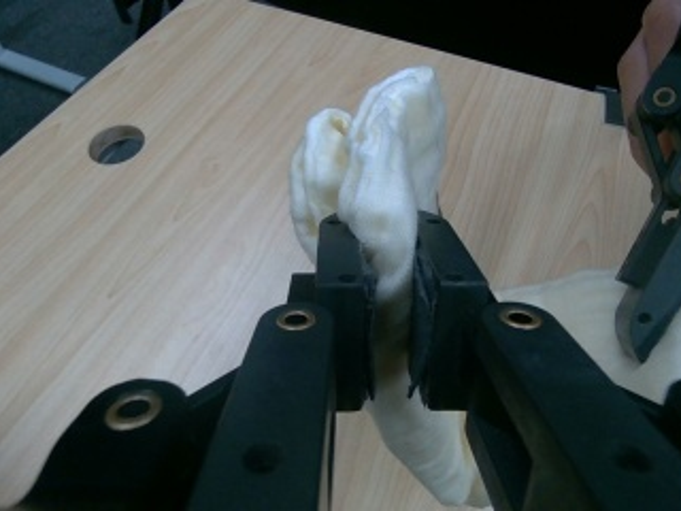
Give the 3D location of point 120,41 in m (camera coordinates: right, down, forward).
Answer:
(-0.744, -0.723, 1.561)

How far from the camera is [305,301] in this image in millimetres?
95

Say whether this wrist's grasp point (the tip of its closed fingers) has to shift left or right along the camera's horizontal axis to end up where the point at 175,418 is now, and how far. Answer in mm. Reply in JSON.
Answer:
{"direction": "left", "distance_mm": 33}

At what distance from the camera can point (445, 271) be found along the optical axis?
0.276ft

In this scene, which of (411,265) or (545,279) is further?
(545,279)

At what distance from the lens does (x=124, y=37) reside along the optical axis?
1.57m

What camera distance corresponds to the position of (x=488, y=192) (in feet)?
1.24

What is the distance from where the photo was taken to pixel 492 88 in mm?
446

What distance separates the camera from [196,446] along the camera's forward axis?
6.5 cm

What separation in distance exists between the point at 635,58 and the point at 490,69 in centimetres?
32.3

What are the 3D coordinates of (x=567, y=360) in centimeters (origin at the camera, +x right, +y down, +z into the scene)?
(3.2, 1.5, 6.4)

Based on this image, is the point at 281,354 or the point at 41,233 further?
the point at 41,233

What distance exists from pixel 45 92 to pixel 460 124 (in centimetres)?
149.7

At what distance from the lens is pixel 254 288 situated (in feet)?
1.10

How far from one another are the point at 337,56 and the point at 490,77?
15.7cm

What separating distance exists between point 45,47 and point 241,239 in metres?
1.65

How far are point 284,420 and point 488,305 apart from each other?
0.135 ft

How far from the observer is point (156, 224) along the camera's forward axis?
1.204 ft

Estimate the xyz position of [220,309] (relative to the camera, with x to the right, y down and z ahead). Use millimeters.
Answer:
(-84, 38, 326)

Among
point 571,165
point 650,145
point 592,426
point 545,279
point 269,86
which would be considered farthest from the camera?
point 269,86

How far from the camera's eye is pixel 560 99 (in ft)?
1.43

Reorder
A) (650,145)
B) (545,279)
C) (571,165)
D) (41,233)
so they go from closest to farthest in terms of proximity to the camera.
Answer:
1. (650,145)
2. (545,279)
3. (41,233)
4. (571,165)

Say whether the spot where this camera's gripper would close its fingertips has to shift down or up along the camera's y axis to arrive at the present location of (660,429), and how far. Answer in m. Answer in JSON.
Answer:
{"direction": "down", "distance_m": 0.021}

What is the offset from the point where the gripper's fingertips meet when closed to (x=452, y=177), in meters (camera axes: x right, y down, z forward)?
(0.082, -0.067, 0.275)

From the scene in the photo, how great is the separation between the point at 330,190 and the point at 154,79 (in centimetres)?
41.9

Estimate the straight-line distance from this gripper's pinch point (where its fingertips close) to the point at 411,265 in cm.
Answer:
1.3

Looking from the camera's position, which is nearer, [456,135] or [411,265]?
[411,265]
